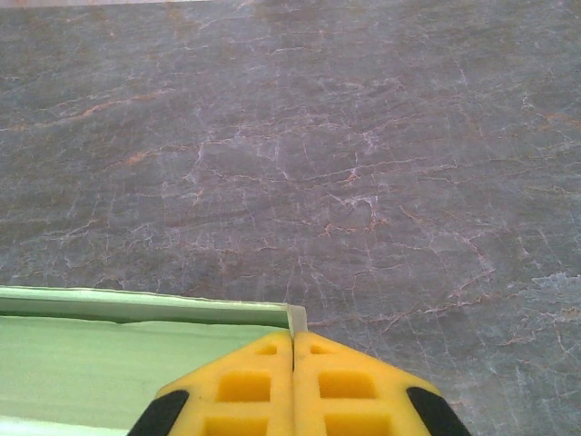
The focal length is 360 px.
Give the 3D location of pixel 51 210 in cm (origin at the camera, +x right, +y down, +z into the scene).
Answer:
(-20.2, -0.4, 29.3)

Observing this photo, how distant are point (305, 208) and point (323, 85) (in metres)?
0.160

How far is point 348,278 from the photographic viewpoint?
22.4 centimetres

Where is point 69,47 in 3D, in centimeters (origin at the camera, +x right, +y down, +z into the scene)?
(-31.2, -23.2, 48.7)

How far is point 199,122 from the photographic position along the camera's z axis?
344 millimetres

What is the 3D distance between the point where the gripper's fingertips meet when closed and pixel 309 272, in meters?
0.136

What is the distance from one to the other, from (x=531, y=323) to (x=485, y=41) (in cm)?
31.4

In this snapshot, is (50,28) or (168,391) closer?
(168,391)

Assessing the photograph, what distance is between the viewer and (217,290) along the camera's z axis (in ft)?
0.753

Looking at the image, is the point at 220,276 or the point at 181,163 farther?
the point at 181,163

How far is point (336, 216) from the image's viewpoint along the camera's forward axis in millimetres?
255

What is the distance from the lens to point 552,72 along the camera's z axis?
0.330m

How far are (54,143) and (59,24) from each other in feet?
1.055

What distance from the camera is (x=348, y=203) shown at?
0.856ft

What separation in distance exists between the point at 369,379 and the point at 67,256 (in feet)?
0.867

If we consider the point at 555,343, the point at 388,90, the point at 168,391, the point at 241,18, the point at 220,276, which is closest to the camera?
the point at 168,391

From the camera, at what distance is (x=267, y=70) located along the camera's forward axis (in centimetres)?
38.8

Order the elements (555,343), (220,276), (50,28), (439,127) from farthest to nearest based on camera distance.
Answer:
(50,28), (439,127), (220,276), (555,343)

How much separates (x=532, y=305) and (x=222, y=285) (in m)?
0.185

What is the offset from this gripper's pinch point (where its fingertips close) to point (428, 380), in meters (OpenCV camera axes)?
(0.070, 0.050, 0.089)

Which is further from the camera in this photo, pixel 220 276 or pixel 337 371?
pixel 220 276

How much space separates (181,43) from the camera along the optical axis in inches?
17.94

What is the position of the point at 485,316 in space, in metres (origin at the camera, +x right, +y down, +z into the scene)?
(0.108, 0.057, 0.199)

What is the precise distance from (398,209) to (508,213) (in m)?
0.073

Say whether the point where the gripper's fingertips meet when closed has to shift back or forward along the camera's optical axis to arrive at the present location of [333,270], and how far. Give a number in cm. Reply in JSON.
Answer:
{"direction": "forward", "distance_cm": 13.5}

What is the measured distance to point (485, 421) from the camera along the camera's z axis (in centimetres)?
16.9

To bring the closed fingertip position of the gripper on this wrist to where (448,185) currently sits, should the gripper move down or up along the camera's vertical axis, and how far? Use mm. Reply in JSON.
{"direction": "up", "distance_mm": 57}
